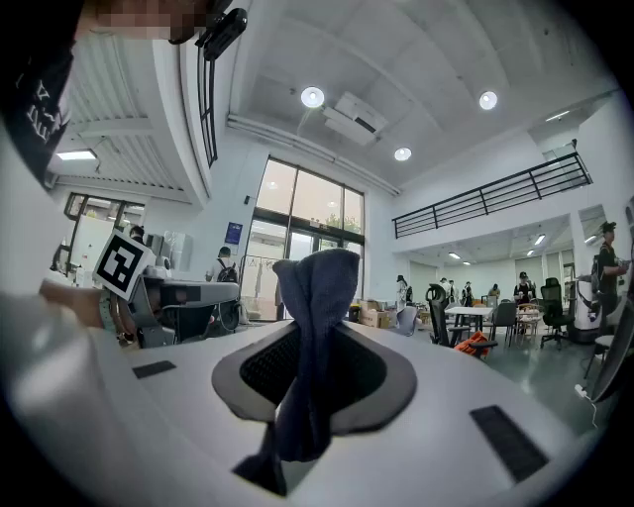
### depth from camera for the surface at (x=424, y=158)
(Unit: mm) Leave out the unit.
3920

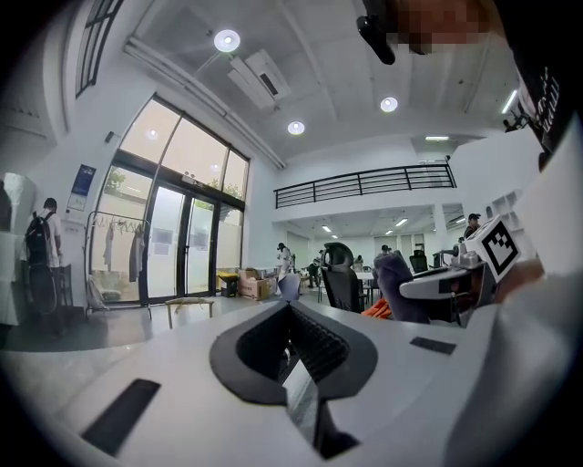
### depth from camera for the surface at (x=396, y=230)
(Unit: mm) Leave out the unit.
5132

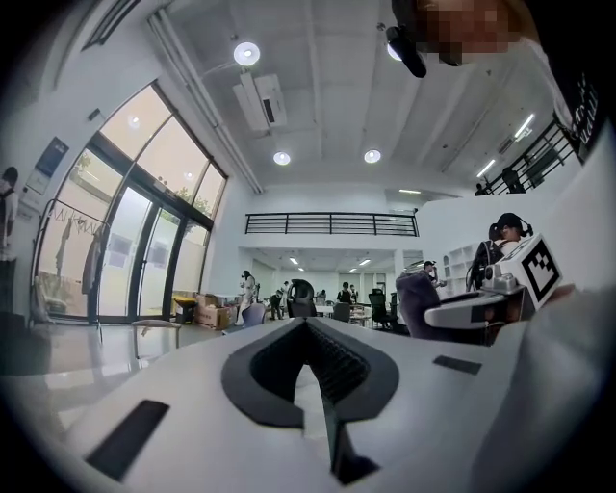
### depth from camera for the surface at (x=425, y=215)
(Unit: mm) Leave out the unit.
3600

